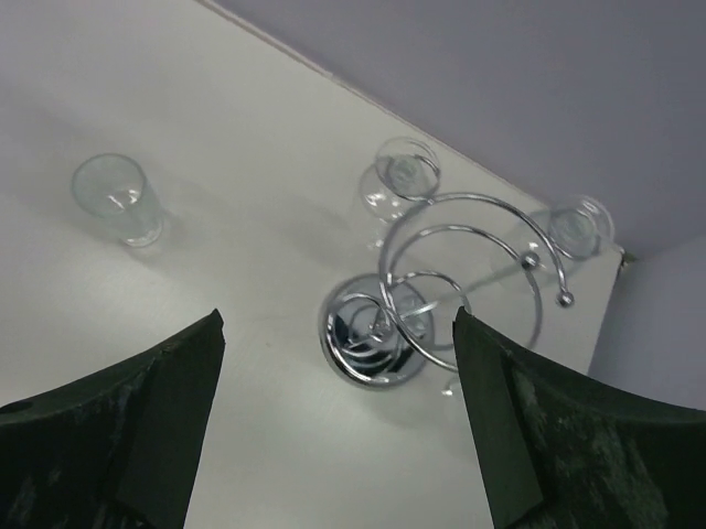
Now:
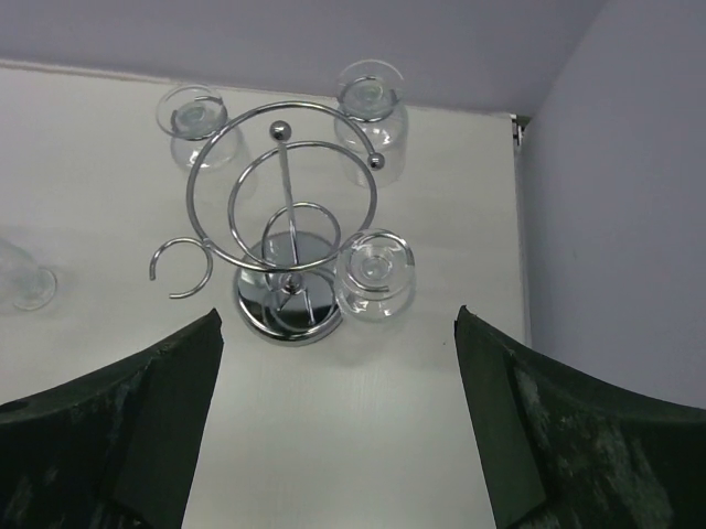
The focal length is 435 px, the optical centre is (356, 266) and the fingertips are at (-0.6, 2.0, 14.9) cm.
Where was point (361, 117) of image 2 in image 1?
[568, 253]
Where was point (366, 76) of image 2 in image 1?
[582, 211]
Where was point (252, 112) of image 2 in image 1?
[463, 196]
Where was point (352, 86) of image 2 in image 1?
[567, 216]
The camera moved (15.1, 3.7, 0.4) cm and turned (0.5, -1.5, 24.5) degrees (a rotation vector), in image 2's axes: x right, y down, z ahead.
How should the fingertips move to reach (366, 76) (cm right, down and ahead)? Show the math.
Same point in image 1: (582, 211)
Lens distortion: small
Corrected for the turn = (582, 211) rotated by (-0.5, 1.5, -24.5) degrees = (553, 122)
Shift in x = 553 - 366 = 187 px
Pixels from centre = 553 - 356 = 197 px
Depth = (focal length * move right - pixels from centre * move ahead) / shift = (435 * 15.1 - 197 * 0.4) / 187 = (6568.5 - 78.8) / 187 = 6489.7 / 187 = 34.7 cm
Right of the camera: about 0.9 cm
Down from the camera: about -15.3 cm
From the fingertips = (right, down, depth) - fingertips = (0.9, -15.3, 34.7) - (-0.6, 2.0, 14.9) = (1.5, -17.3, 19.8) cm
Would the fingertips close on that exact spot? no
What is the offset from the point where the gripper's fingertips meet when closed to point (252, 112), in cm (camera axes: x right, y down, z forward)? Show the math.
Same point in image 1: (463, 196)
Lens distortion: small
Corrected for the turn = (463, 196) rotated by (-0.5, 1.5, -24.5) degrees = (436, 159)
Shift in x = 436 - 252 = 184 px
Pixels from centre = 436 - 356 = 80 px
Depth = (focal length * move right - pixels from centre * move ahead) / shift = (435 * 15.1 - 80 * 0.4) / 184 = (6568.5 - 32) / 184 = 6536.5 / 184 = 35.5 cm
Right of the camera: about -8.6 cm
Down from the camera: about -12.7 cm
From the fingertips = (right, down, depth) - fingertips = (-8.6, -12.7, 35.5) - (-0.6, 2.0, 14.9) = (-8.0, -14.7, 20.6) cm
Would the fingertips close on that exact spot? no
